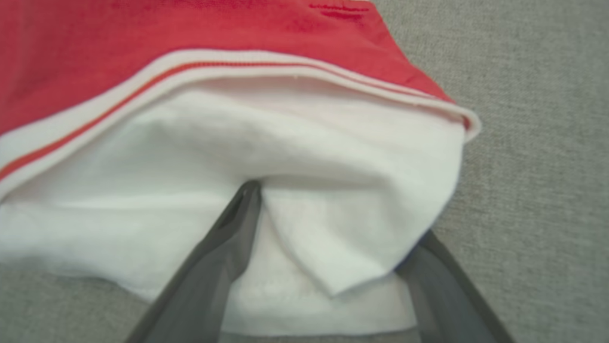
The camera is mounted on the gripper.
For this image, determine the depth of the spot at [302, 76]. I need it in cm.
9.0
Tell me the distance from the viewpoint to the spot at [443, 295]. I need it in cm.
6.7
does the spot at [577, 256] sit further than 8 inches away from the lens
No
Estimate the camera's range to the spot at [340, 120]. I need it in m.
0.088
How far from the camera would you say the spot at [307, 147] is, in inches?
3.2
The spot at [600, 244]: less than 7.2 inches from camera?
Yes
